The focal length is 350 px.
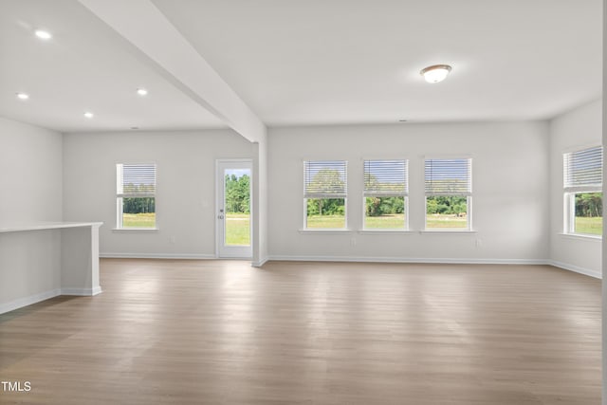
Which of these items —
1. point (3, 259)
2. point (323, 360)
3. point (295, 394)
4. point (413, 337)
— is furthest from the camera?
point (3, 259)

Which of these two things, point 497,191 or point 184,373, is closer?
point 184,373

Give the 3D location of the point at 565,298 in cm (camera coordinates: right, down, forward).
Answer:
(332, 121, 436)

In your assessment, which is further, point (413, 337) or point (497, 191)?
point (497, 191)

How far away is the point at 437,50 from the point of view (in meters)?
3.73

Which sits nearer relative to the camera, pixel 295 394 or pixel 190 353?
pixel 295 394

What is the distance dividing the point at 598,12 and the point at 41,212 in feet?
30.8

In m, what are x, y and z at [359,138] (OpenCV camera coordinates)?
(1.19, -1.34, 7.29)

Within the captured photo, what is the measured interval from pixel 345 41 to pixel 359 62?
1.88 feet

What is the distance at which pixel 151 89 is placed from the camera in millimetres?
4926

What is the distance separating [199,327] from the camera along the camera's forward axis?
3.33m

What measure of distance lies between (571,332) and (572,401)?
1.41 m

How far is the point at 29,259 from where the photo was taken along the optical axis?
4.08 meters

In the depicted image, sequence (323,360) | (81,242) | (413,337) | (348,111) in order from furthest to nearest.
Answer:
(348,111) → (81,242) → (413,337) → (323,360)

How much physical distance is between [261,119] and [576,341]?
5.65 m

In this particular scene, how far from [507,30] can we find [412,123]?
12.7 feet

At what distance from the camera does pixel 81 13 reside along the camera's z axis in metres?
2.18

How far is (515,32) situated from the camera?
3.35 metres

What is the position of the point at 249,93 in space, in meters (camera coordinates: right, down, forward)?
(-0.80, -1.63, 5.16)

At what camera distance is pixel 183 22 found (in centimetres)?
312

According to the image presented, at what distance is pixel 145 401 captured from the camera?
82.0 inches

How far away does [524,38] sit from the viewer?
3459 millimetres

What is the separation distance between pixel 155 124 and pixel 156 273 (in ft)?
10.1
